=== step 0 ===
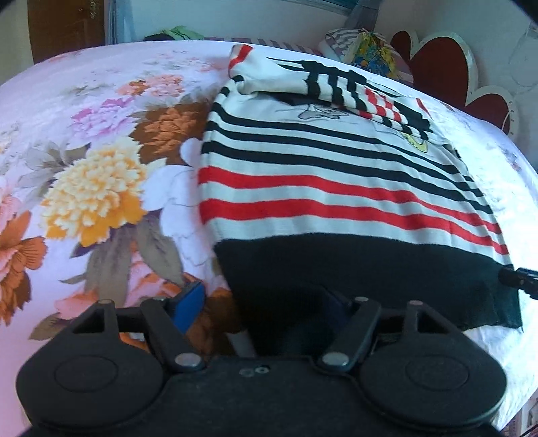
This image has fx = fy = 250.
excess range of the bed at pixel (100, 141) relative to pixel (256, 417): 17 cm
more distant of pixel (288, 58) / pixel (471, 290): pixel (288, 58)
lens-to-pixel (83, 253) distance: 14 cm
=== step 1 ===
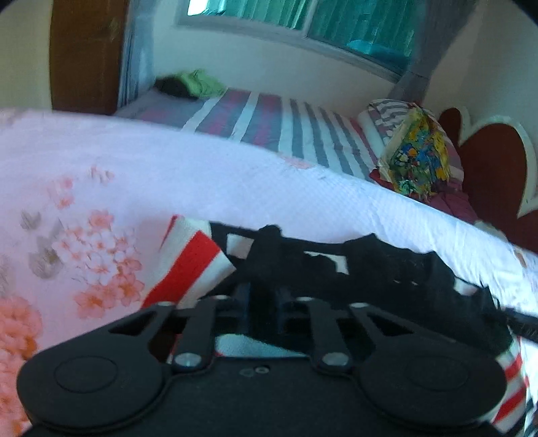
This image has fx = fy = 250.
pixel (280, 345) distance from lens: 14 cm
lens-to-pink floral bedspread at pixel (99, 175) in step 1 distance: 22 cm
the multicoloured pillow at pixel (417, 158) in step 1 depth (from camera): 98 cm
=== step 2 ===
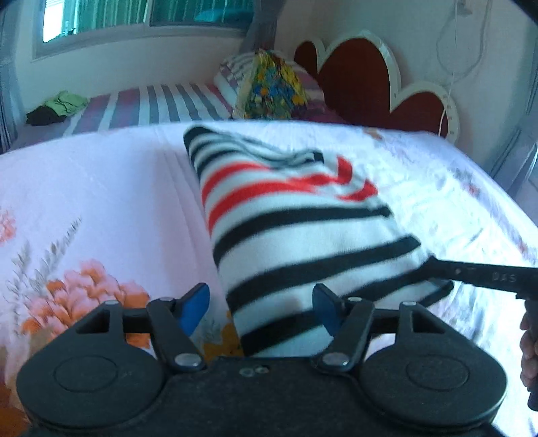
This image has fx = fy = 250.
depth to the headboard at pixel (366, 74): 110 cm
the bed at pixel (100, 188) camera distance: 26 cm
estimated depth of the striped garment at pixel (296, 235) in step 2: 19 cm
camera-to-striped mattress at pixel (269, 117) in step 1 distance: 114 cm
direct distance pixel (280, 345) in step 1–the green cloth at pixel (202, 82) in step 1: 133 cm
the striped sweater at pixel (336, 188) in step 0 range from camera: 22 cm
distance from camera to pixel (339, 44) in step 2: 120 cm
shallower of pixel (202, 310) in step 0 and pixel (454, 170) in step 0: pixel (202, 310) in step 0
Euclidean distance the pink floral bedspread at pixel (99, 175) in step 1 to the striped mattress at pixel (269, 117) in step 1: 105 cm
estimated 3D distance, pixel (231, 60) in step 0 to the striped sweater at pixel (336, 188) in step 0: 31 cm
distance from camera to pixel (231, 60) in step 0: 35 cm
